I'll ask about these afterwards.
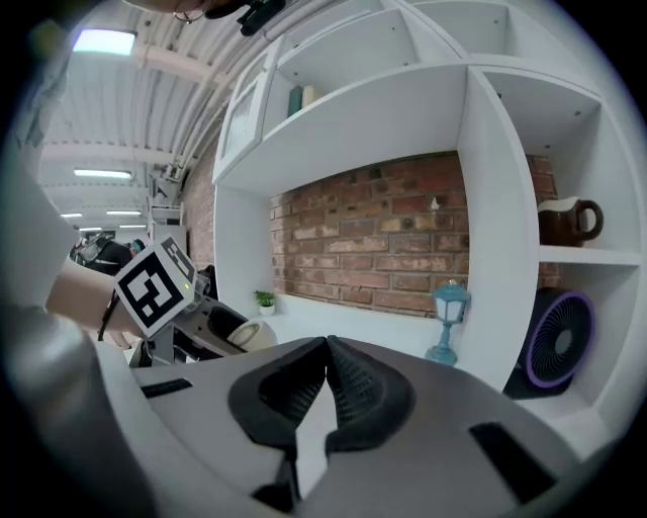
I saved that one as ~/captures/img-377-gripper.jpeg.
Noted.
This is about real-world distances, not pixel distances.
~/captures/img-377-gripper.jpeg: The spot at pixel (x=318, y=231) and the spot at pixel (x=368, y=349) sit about 566 millimetres from each other.
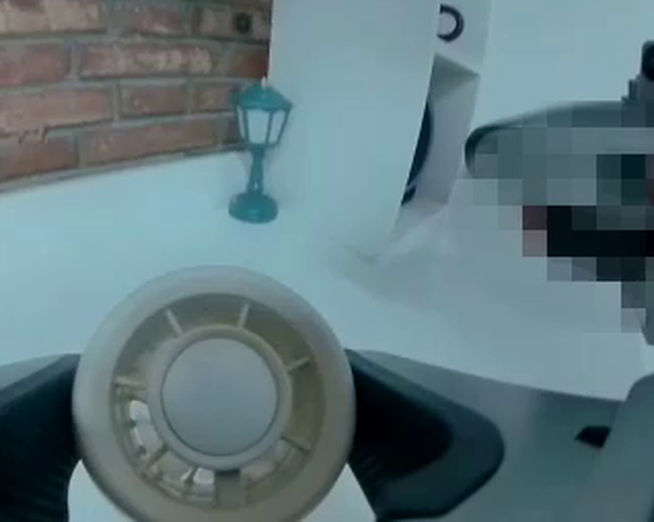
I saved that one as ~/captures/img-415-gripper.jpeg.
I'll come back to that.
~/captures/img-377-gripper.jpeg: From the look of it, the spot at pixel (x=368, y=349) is 86 millimetres from the camera.
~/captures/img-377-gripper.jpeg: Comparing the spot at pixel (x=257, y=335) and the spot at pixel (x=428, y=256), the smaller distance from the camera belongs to the spot at pixel (x=257, y=335).
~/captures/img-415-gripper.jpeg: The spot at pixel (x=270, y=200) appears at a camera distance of 471 millimetres.
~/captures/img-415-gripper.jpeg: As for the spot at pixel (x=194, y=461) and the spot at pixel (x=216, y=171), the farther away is the spot at pixel (x=216, y=171).
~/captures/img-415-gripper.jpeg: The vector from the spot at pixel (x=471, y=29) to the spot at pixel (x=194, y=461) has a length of 667 millimetres.
